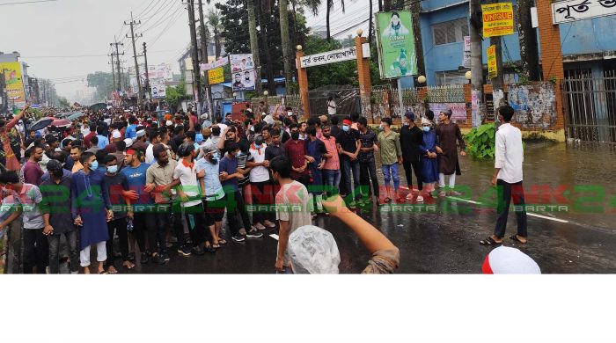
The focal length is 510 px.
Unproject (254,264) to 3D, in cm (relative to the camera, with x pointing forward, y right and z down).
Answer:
(567, -59, 103)

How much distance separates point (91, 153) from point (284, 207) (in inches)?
91.8

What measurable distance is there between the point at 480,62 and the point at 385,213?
6.38m

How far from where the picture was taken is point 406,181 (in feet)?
31.2

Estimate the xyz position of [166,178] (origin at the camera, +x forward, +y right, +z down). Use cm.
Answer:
(575, -159, 8)

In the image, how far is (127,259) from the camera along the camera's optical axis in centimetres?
584

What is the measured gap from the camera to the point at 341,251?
19.2 feet

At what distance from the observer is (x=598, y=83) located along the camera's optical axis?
42.9 ft

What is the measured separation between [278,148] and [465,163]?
565cm

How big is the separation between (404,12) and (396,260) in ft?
30.7

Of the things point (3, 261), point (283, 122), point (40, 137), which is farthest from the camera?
point (283, 122)

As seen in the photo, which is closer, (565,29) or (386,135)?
(386,135)

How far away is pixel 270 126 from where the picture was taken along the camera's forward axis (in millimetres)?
7402

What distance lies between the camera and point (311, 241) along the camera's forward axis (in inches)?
88.9

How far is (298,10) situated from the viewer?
3362cm

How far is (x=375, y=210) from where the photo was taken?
7.52 m

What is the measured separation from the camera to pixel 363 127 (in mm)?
7531

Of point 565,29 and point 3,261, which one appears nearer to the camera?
point 3,261

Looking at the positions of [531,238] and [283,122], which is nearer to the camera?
[531,238]

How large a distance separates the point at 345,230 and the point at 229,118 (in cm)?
668

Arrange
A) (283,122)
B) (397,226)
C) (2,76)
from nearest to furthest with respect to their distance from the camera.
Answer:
(397,226) → (283,122) → (2,76)

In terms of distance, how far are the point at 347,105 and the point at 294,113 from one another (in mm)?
3902

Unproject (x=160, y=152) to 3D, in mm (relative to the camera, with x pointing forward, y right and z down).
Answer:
(5645, -1632, -209)
